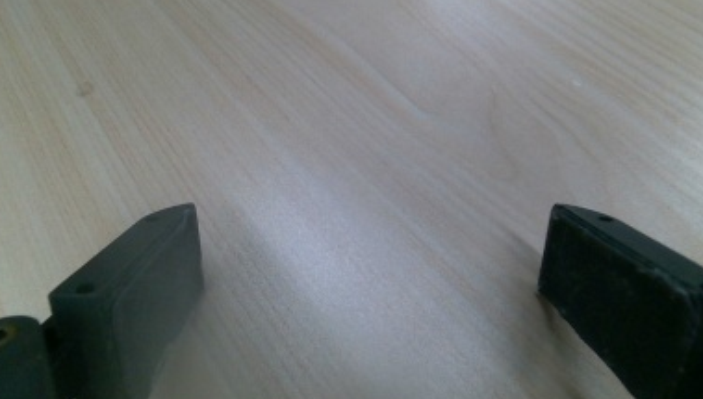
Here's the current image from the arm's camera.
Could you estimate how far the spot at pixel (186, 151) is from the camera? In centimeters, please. 11.9 centimeters
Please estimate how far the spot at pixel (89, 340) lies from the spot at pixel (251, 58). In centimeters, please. 10.7 centimeters
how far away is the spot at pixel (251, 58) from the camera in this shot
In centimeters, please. 13.8 centimeters
